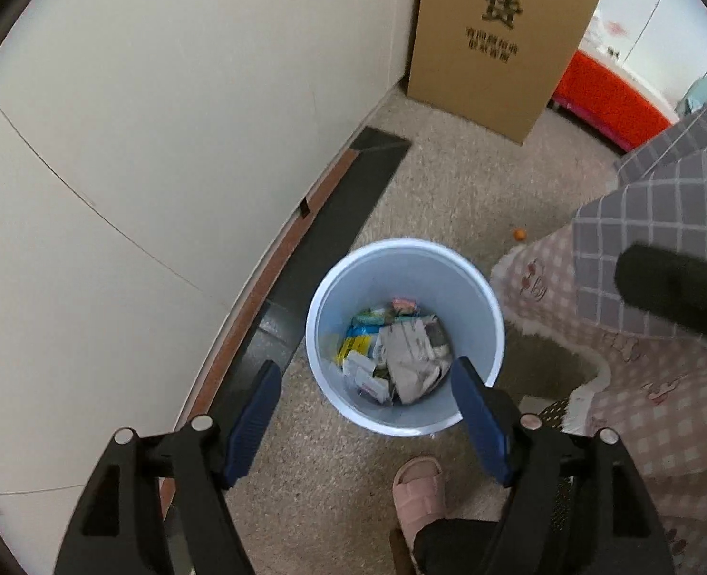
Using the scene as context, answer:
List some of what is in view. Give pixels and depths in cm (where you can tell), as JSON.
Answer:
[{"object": "cardboard box", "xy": [499, 41]}, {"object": "dark strip", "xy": [343, 198], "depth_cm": 70.9}, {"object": "pale blue waste bin", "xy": [434, 274], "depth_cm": 42.1}, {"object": "teal packet", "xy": [367, 320], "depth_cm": 56.4}, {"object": "cream cupboard", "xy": [171, 136], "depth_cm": 23.4}, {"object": "checked bedcover", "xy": [648, 236]}]

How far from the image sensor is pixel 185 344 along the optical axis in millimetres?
427

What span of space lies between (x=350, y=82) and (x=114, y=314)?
23.89 inches

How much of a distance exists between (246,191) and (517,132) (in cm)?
85.8

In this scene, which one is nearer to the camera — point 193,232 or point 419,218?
point 193,232

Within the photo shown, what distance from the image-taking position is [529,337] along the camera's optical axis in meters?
0.590

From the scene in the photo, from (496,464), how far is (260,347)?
0.595 metres

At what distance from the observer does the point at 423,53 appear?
2.156 feet

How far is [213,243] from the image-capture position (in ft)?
1.315

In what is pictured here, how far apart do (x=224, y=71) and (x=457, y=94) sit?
784mm

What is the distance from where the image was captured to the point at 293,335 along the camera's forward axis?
60.8 cm

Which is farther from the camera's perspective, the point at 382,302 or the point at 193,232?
the point at 382,302

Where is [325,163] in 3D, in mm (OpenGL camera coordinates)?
(-66, 290, -642)

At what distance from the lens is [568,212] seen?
70.4cm

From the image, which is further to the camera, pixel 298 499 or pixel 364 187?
pixel 364 187

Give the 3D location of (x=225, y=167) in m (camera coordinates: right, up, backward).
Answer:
(-0.174, 0.161, -0.345)

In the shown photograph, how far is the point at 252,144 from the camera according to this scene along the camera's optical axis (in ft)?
1.222

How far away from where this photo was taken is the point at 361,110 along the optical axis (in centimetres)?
65.6
